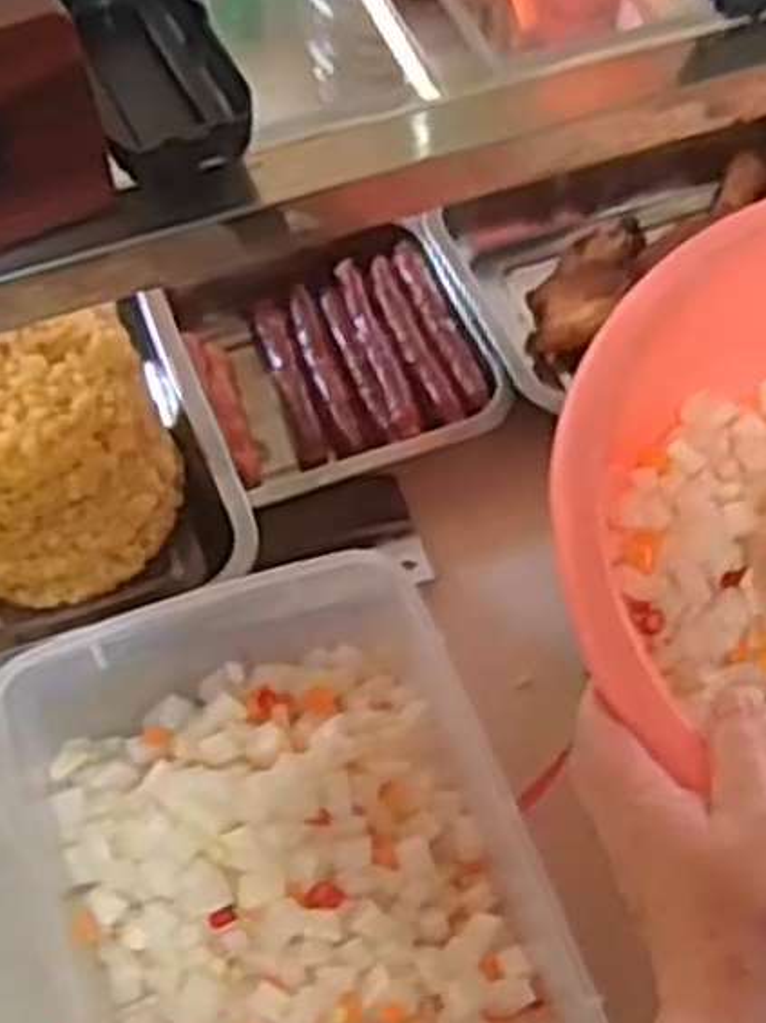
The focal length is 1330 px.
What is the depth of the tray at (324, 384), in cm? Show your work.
Endpoints: (208, 402), (472, 306)
Physical size ≈ 17.5 cm
Size in pixels = sqrt((472 - 208)^2 + (402 - 306)^2) = 281 px
Depth = focal length * physical size / size in pixels = 1330 * 17.5 / 281 = 82.8 cm
